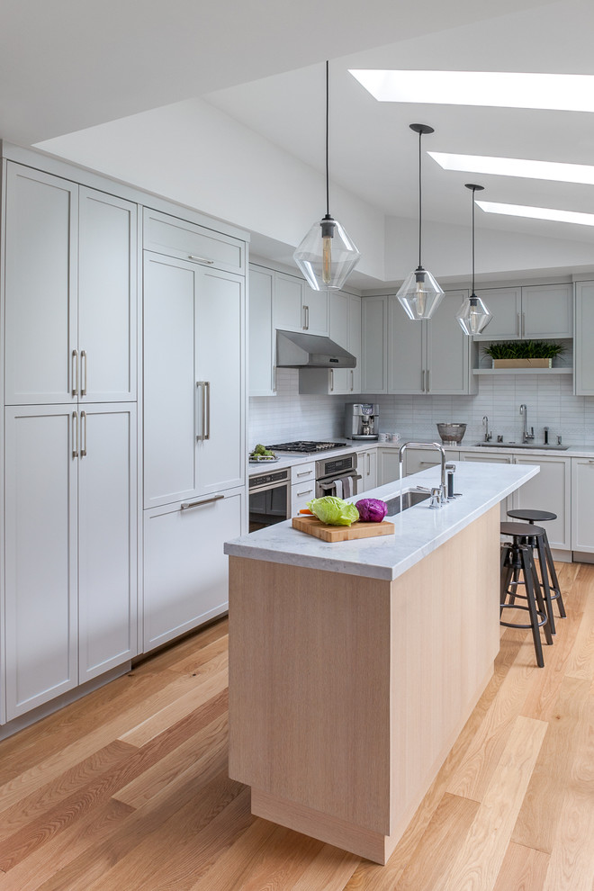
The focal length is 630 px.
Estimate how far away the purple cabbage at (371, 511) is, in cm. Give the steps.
Opposite edges: (355, 506), (387, 506)
Actual size ~ 11.7 cm
Size in the image = 387 - 355 = 32 px
Distance from the camera = focal length * actual size / size in the image = 630 * 11.7 / 32 = 230.3 cm
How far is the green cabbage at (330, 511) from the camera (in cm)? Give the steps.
Opposite edges: (307, 507), (359, 514)
Actual size ~ 18.6 cm
Size in the image = sqrt((359 - 307)**2 + (514 - 507)**2) = 52 px
Distance from the camera = focal length * actual size / size in the image = 630 * 18.6 / 52 = 225.3 cm
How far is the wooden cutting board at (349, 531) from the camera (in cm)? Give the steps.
Opposite edges: (291, 524), (394, 533)
Actual size ~ 36.2 cm
Size in the image = sqrt((394 - 291)**2 + (533 - 524)**2) = 103 px
Distance from the camera = focal length * actual size / size in the image = 630 * 36.2 / 103 = 221.4 cm
